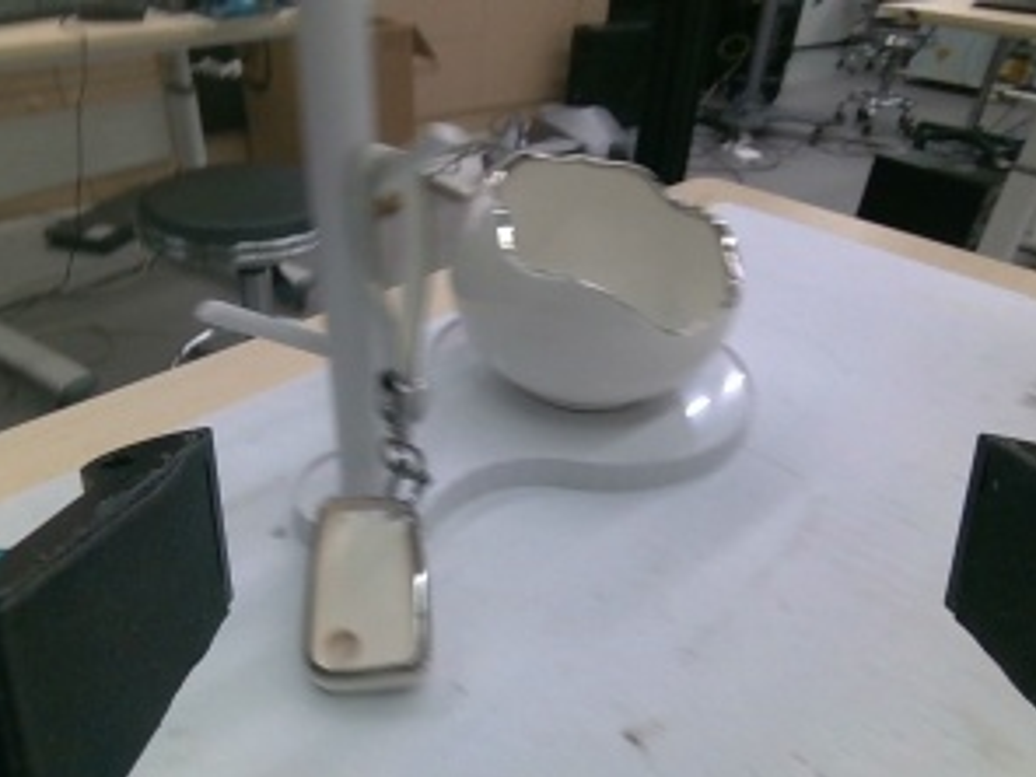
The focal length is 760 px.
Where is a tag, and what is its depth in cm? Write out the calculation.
Position in the image: (369, 596)
Edges: (309, 593), (425, 593)
Size in the image = 425 − 309 = 116 px
Real size ≈ 4.0 cm
Distance from the camera = focal length × real size ÷ size in the image = 760 × 4.0 ÷ 116 = 26.2 cm
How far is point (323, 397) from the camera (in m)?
0.382
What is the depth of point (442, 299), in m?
0.489
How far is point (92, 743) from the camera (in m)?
0.063
